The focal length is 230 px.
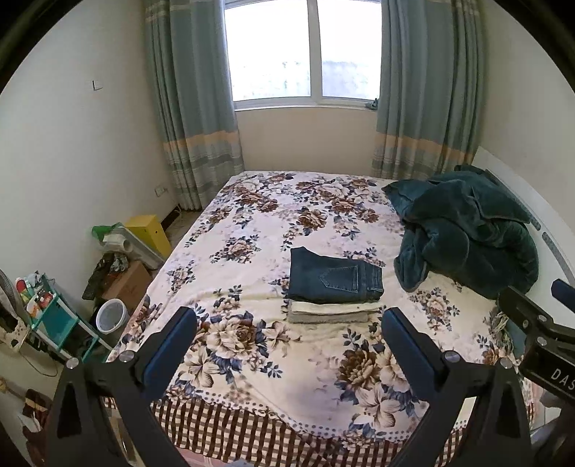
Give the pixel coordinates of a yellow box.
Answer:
[151, 232]

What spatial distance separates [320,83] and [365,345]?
1.785 meters

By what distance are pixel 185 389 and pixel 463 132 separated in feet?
7.315

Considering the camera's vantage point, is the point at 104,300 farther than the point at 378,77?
No

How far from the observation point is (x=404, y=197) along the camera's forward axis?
3.730 ft

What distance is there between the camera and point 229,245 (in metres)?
1.064

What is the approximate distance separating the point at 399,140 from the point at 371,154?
0.268 metres

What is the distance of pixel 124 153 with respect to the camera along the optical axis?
139.7 centimetres

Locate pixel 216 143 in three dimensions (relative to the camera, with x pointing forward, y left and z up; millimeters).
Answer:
(1745, 602, 777)

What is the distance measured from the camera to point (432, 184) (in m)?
1.062

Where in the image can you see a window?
(305, 49)

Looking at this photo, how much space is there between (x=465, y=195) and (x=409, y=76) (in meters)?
1.022

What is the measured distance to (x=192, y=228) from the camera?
1.241m

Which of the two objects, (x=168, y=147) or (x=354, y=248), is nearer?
(x=354, y=248)

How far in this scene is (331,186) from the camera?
144.4 cm

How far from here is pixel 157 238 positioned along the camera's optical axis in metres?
1.609

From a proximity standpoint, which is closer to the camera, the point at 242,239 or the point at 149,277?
the point at 242,239

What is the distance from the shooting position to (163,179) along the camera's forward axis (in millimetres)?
1941

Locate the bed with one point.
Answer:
(250, 229)

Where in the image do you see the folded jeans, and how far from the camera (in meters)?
(336, 275), 0.718 meters

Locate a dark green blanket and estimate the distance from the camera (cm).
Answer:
(466,232), 72.8 cm

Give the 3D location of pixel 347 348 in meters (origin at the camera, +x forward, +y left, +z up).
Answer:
(0.646, -0.195, -0.372)
